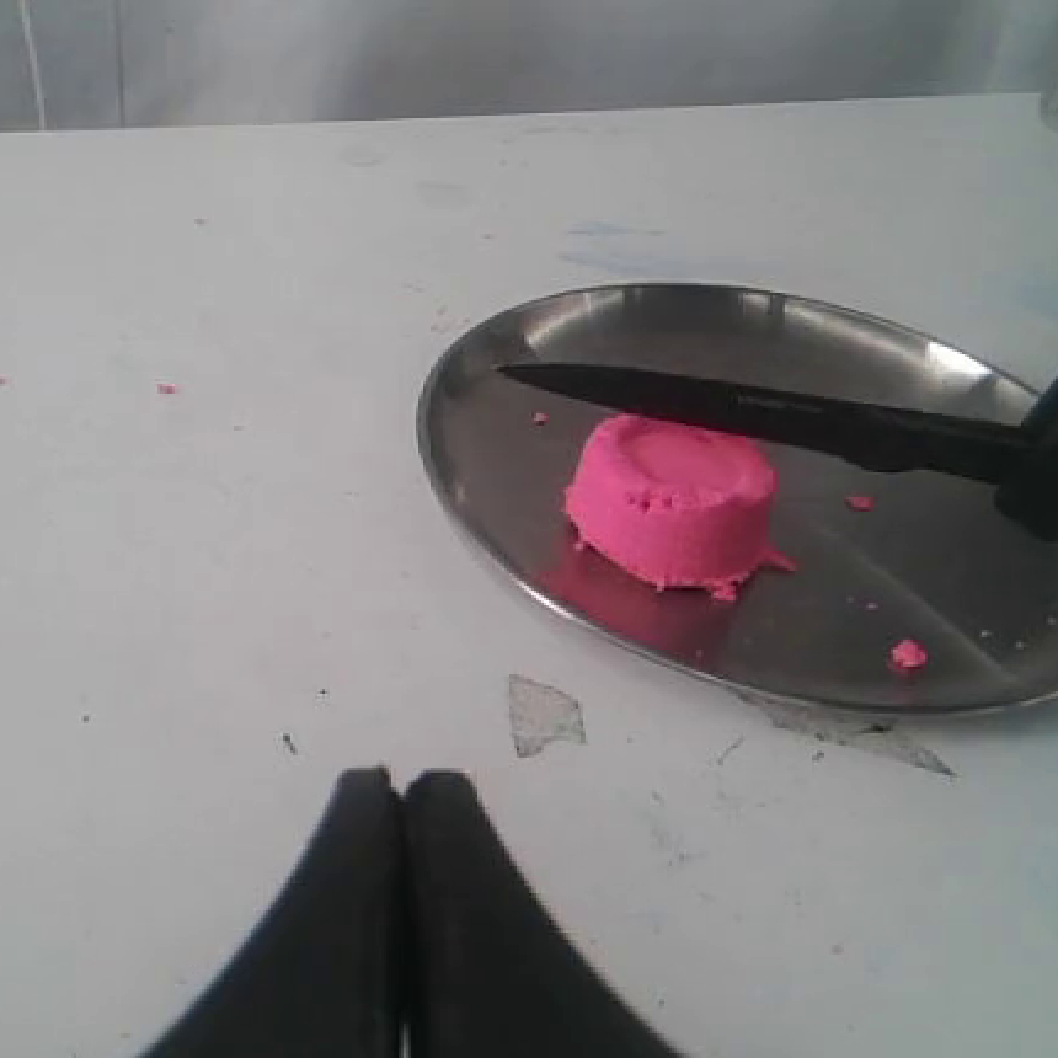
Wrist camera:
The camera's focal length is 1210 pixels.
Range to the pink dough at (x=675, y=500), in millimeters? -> 378 mm.
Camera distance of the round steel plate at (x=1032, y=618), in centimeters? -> 38 cm.
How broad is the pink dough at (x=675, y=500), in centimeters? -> 7 cm.
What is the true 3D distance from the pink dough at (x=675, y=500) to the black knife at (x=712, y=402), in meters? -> 0.03 m.
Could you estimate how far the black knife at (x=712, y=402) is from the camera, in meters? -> 0.38 m.
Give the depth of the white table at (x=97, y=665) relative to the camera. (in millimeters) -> 349 mm.
